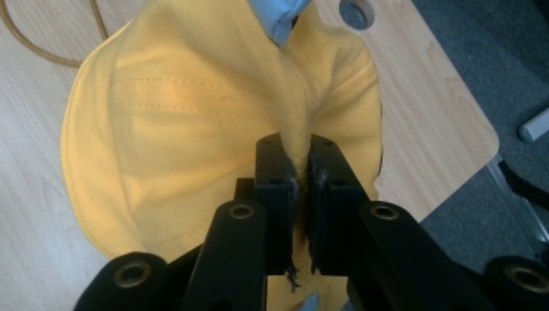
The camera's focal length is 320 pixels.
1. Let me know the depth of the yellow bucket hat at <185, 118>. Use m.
0.132 metres
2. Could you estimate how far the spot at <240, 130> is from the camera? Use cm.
12.8 centimetres
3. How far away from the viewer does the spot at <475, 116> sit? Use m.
0.436 metres
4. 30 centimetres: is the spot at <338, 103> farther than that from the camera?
nope
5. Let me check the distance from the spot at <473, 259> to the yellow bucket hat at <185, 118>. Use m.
1.332 metres
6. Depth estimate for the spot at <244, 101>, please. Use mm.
124 millimetres
